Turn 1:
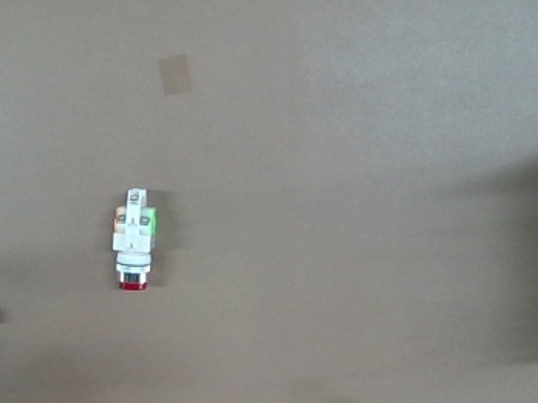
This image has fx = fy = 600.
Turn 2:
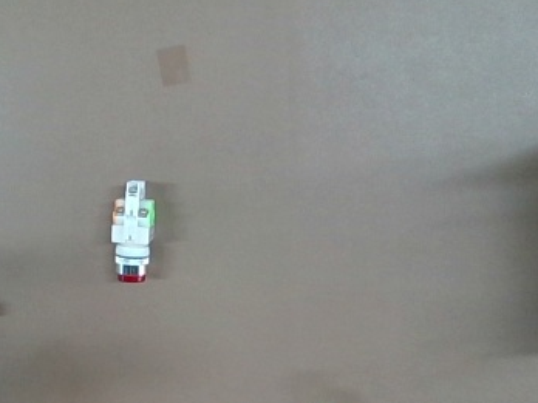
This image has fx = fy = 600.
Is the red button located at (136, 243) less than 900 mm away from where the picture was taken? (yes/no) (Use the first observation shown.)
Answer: yes
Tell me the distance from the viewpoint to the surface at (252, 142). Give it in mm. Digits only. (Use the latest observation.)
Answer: 506
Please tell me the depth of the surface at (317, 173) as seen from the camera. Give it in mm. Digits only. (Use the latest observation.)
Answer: 513
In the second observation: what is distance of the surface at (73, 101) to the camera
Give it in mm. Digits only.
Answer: 490
